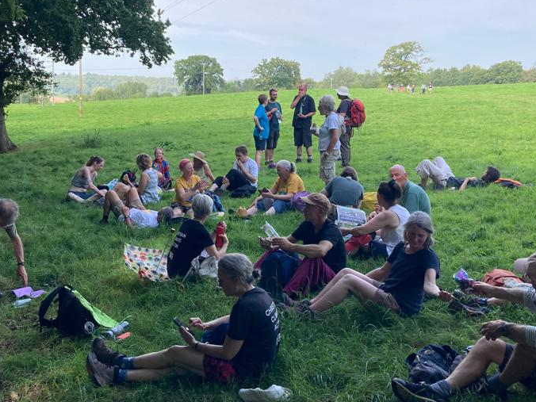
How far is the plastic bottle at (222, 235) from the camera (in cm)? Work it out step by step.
Edges: (221, 220), (221, 249)
Actual span ≈ 36.4 cm
Span in pixels = 249 - 220 = 29 px
Focal length ≈ 530 px
Distance = focal length × actual span / span in pixels = 530 × 36.4 / 29 = 665.2 cm
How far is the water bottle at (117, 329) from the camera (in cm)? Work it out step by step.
Edges: (102, 336), (129, 322)
Actual span ≈ 29.9 cm
Span in pixels = √((129 - 102)² + (336 - 322)²) = 30 px
Distance = focal length × actual span / span in pixels = 530 × 29.9 / 30 = 528.2 cm
